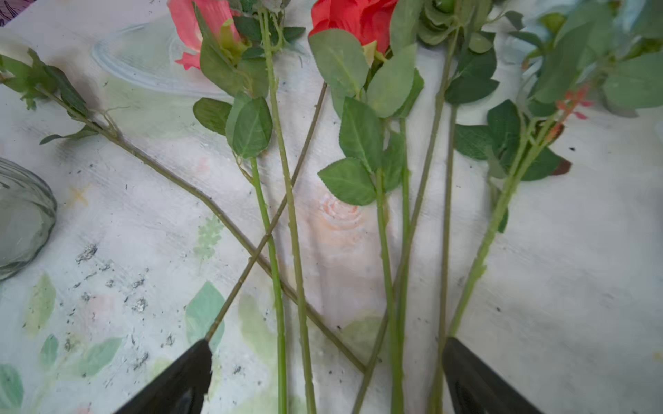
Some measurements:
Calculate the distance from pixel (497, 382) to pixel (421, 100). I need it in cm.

around 21.3 centimetres

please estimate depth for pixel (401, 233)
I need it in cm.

around 17.8 centimetres

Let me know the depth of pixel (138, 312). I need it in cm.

around 17.5 centimetres

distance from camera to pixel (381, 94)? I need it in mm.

around 188 millimetres

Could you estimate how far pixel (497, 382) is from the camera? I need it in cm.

around 7.0 centimetres

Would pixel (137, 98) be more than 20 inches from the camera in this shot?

no

